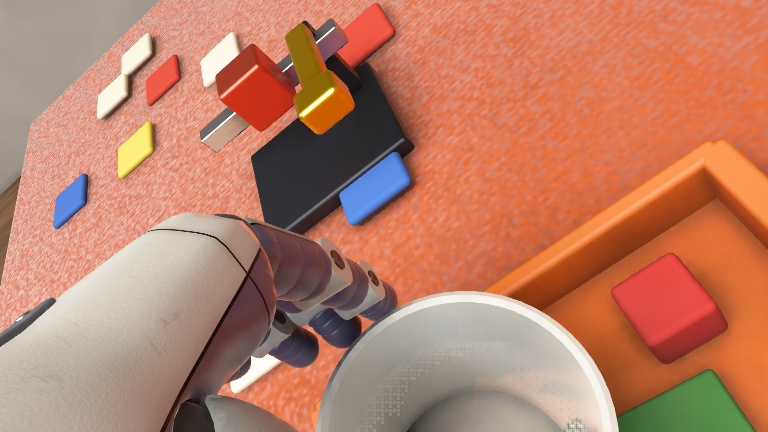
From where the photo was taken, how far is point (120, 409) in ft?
0.27

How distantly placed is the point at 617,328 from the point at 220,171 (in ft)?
1.22

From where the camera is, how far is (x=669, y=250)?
283mm

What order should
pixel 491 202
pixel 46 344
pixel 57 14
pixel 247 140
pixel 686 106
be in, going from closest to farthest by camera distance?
pixel 46 344
pixel 686 106
pixel 491 202
pixel 247 140
pixel 57 14

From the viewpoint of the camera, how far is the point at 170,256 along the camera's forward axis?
0.12 meters

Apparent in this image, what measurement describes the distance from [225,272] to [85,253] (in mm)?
567

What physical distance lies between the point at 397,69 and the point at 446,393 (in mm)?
268

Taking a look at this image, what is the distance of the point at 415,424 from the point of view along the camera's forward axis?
0.28m

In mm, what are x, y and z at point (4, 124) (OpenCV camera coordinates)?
(-1741, -420, 2953)

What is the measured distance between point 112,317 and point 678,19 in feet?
1.12

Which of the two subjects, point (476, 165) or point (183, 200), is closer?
point (476, 165)

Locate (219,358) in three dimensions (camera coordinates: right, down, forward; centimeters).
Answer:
(-2.8, 2.4, 10.8)

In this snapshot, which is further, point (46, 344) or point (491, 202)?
point (491, 202)

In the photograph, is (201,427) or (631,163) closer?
(201,427)

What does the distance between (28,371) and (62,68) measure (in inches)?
124.72

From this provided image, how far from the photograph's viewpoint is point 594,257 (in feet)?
0.94

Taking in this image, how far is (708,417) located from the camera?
23.4 cm

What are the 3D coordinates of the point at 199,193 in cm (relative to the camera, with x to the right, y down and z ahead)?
(-15.8, -1.9, 55.2)

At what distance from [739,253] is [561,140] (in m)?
0.12

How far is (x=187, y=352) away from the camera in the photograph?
100 mm

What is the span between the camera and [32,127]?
91.0cm

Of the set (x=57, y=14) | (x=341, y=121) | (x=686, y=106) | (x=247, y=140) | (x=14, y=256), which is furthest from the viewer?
(x=57, y=14)

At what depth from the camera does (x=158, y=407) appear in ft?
0.29
